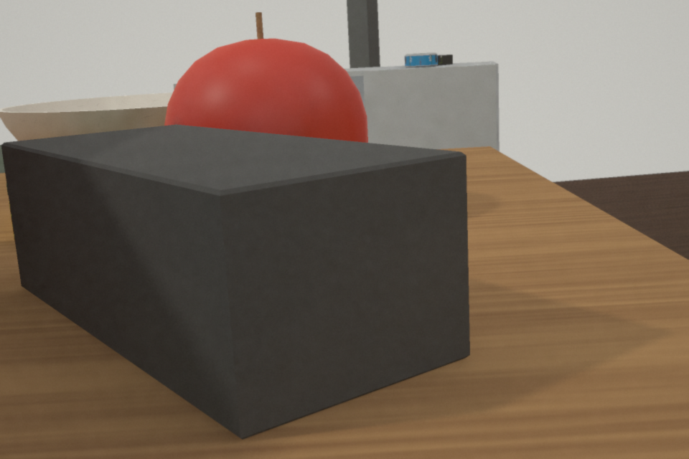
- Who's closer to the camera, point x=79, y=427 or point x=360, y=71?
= point x=79, y=427
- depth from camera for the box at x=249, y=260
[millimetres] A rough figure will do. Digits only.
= 144
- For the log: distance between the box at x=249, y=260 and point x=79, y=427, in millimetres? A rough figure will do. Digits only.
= 50
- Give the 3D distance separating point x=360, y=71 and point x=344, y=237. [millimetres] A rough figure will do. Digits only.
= 1957
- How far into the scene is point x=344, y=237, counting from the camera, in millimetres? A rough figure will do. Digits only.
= 156
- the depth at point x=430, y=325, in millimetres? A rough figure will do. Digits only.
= 174
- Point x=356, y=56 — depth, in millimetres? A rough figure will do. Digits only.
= 3390
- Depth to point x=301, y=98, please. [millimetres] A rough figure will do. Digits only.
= 292
